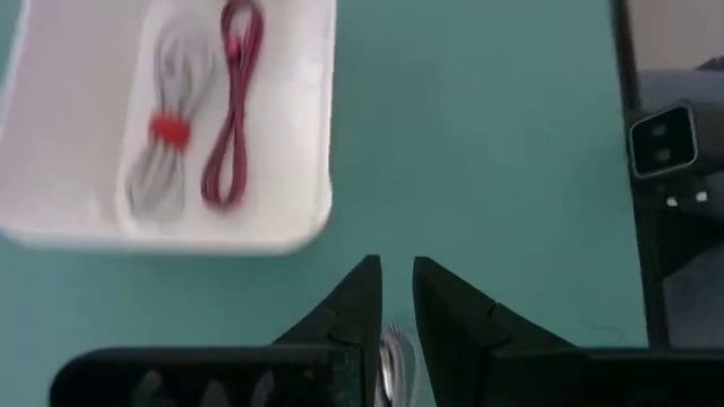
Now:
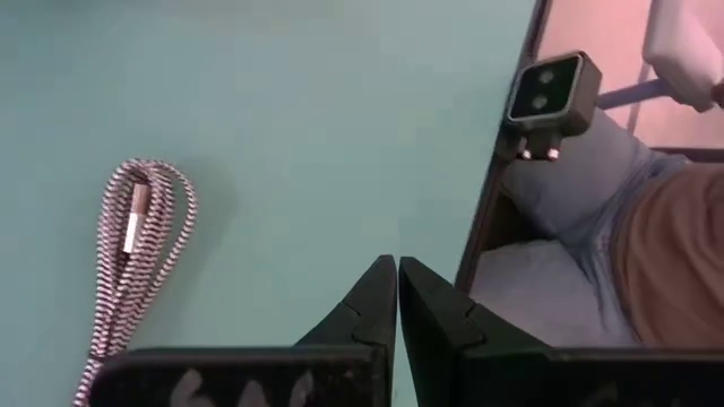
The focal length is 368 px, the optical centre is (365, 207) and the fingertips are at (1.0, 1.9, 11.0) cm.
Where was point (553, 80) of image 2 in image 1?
[668, 132]
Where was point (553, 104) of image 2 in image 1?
[678, 154]
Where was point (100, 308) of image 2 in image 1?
out of view
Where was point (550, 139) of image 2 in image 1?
[690, 184]
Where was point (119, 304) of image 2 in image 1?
out of view
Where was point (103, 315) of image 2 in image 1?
out of view
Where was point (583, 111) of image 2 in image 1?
[716, 152]
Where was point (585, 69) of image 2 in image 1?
[699, 116]
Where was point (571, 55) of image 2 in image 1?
[676, 106]
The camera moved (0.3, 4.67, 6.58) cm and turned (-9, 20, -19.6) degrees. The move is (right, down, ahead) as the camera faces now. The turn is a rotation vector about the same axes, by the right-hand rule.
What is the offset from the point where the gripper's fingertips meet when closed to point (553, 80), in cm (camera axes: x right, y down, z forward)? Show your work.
In image 1: (668, 132)
Lens distortion: small
Corrected for the turn = (668, 132) rotated by (9, -20, 19.6) degrees = (515, 161)
Parallax in y = 161 - 80 = 81 px
Pixels from centre = 161 - 207 = -46 px
Depth = (focal length * move down - pixels from centre * move ahead) / parallax = (368 * 4.67 - (-46) * 6.58) / 81 = (1718.56 - (-302.68)) / 81 = 2021.24 / 81 = 25.0 cm
Right of the camera ~ 13.0 cm
Down from the camera ~ -8.7 cm
Offset = (right, down, depth) - fingertips = (13.0, -8.7, 25.0) - (1.0, 1.9, 11.0) = (12.0, -10.6, 14.0) cm
Between the fingers? no
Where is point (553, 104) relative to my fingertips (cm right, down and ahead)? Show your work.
In image 1: (678, 154)
Lens distortion: small
Corrected for the turn = (678, 154) rotated by (9, -20, 19.6) degrees = (514, 181)
Parallax in y = 181 - 104 = 77 px
Pixels from centre = 181 - 207 = -26 px
Depth = (focal length * move down - pixels from centre * move ahead) / parallax = (368 * 4.67 - (-26) * 6.58) / 77 = (1718.56 - (-171.08)) / 77 = 1889.64 / 77 = 24.5 cm
Right of the camera ~ 12.7 cm
Down from the camera ~ -6.9 cm
Offset = (right, down, depth) - fingertips = (12.7, -6.9, 24.5) - (1.0, 1.9, 11.0) = (11.7, -8.8, 13.5) cm
Between the fingers? no
